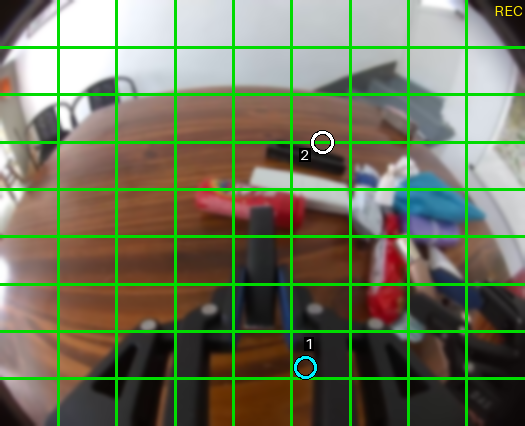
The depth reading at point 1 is 4.2 inches.
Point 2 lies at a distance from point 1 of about 11.7 inches.
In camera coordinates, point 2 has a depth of 11.5 inches.
